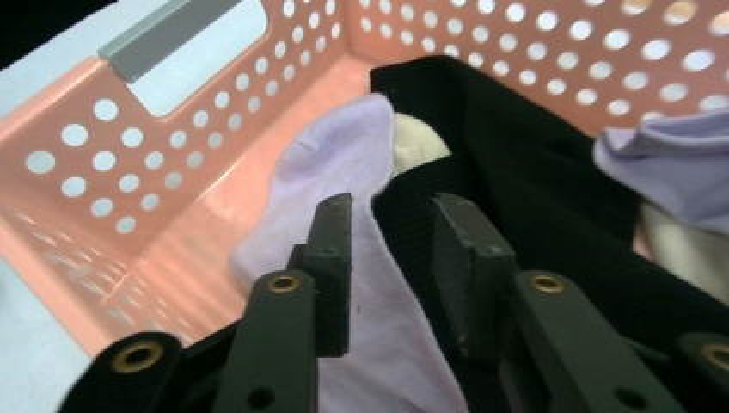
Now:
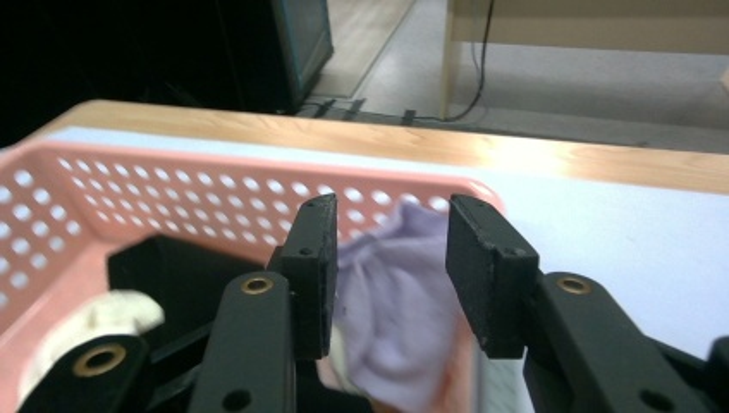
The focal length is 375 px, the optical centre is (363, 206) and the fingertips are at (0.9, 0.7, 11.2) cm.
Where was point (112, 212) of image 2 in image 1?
[381, 20]
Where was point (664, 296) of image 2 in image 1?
out of view
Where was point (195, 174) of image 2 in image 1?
out of view
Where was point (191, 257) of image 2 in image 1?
[484, 92]
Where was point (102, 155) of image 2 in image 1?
out of view
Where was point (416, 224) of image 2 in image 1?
out of view
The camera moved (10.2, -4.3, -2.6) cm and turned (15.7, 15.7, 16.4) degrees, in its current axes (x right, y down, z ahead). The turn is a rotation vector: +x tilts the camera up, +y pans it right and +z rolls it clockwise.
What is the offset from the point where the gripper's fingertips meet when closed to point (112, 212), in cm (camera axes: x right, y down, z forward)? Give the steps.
In image 1: (381, 20)
Lens distortion: small
With the camera's turn undone = (381, 20) rotated by (-15.7, -15.7, -16.4) degrees = (243, 146)
Disparity in x = 243 - 112 = 131 px
Pixels from centre = 243 - 363 = -120 px
Depth = (focal length · move right - pixels from centre · move ahead) / disparity = (375 · 10.2 - (-120) · (-2.6)) / 131 = (3825 - 312) / 131 = 3513 / 131 = 26.8 cm
Right of the camera ≈ -18.1 cm
Down from the camera ≈ 0.5 cm
From the fingertips = (right, down, depth) - fingertips = (-18.1, 0.5, 26.8) - (0.9, 0.7, 11.2) = (-19.0, -0.2, 15.6) cm
Would closing now pinch that exact spot? no
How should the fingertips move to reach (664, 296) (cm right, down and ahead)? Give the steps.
In image 1: out of view, so can't triangulate
Depth by eye ≈ 21.7 cm
Right of the camera ≈ 17.6 cm
Down from the camera ≈ 5.3 cm
From the fingertips = (right, down, depth) - fingertips = (17.6, 5.3, 21.7) - (0.9, 0.7, 11.2) = (16.7, 4.6, 10.5) cm
Would closing now pinch that exact spot? no
